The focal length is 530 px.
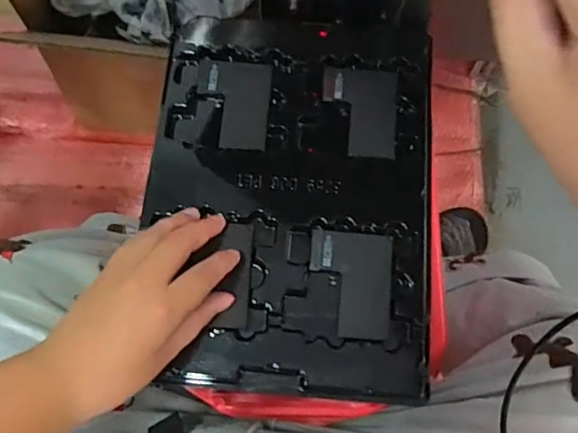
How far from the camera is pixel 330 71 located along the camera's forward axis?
1.418 feet

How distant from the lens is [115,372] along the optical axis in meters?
0.302

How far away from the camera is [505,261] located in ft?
2.199

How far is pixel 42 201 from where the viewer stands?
106.4 cm

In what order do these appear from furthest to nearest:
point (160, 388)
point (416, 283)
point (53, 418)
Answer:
point (160, 388), point (416, 283), point (53, 418)

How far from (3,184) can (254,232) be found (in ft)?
3.043

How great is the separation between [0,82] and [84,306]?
1012 millimetres

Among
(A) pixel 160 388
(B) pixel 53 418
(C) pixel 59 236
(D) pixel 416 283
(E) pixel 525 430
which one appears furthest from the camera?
(C) pixel 59 236

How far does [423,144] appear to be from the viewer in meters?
0.409

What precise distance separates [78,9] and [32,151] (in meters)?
0.337

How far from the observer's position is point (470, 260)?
0.692 meters

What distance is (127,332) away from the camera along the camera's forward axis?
304 mm

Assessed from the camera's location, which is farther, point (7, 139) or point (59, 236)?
point (7, 139)

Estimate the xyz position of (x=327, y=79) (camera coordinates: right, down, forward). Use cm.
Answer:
(3.1, -11.2, 43.2)

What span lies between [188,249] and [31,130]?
91.0cm

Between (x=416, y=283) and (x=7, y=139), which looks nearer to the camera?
(x=416, y=283)

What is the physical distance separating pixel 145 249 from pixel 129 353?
6.6 centimetres

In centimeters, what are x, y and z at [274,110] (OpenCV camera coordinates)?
(-1.2, -8.5, 42.3)

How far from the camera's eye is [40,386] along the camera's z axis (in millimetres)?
288

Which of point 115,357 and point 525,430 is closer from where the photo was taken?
point 115,357

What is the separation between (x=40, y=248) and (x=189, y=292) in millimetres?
273

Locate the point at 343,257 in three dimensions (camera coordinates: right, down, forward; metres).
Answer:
(0.040, 0.030, 0.390)

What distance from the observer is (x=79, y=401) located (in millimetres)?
295
